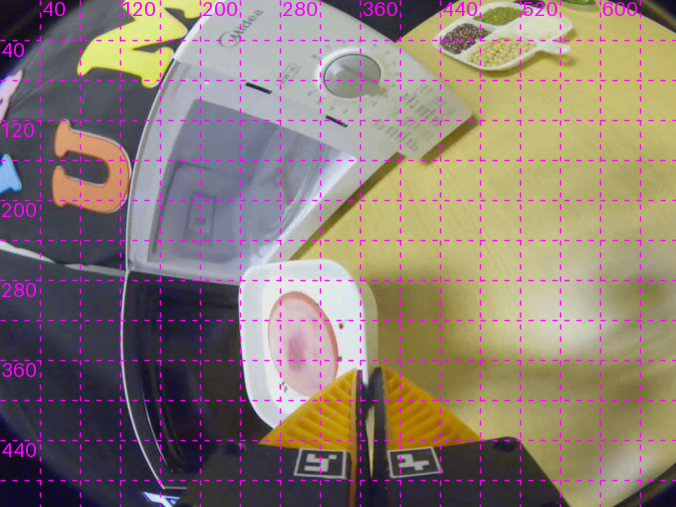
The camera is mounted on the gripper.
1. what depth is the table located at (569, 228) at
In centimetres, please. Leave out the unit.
14.7
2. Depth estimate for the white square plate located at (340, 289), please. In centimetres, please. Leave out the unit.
17.0
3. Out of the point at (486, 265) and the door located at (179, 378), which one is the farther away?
door located at (179, 378)
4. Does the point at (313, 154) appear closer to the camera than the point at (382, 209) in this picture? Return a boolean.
False
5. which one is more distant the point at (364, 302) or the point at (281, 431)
point at (364, 302)
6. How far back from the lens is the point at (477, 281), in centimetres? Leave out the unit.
20.3
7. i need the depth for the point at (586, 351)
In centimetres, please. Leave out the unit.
12.0
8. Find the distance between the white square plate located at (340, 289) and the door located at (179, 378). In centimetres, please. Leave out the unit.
38.4
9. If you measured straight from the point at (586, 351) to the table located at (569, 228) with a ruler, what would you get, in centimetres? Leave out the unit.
9.8
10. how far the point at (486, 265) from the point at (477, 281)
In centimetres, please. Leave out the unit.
1.6
